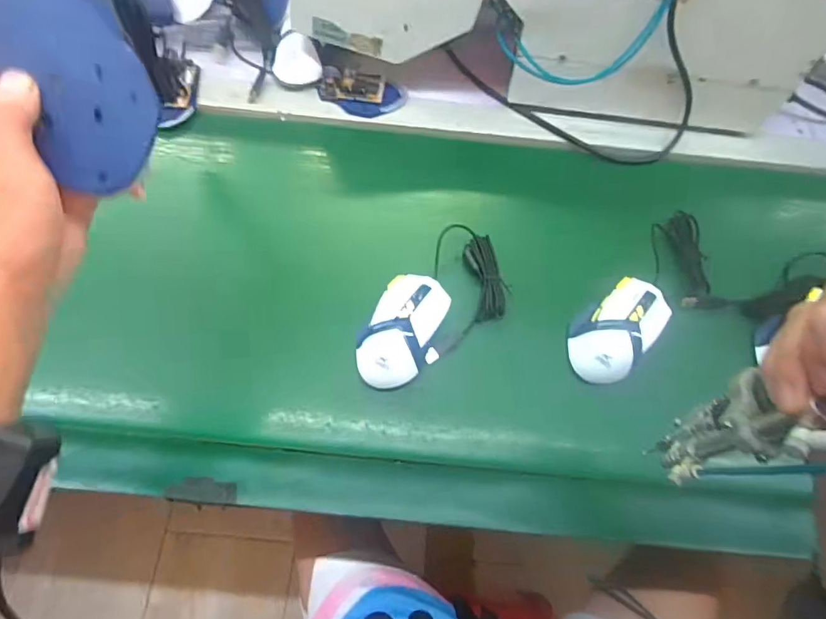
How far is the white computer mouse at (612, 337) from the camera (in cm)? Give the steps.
Edge pixels: (660, 289), (575, 375)
True span ≈ 12.2 cm
Apparent span = √((660 − 575)² + (375 − 289)²) = 121 px
Focal length ≈ 480 px
Distance = focal length × true span / apparent span = 480 × 12.2 / 121 = 48.4 cm
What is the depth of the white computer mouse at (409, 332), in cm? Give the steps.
Edge pixels: (435, 278), (374, 389)
True span ≈ 12.4 cm
Apparent span = √((435 − 374)² + (389 − 278)²) = 127 px
Distance = focal length × true span / apparent span = 480 × 12.4 / 127 = 46.9 cm
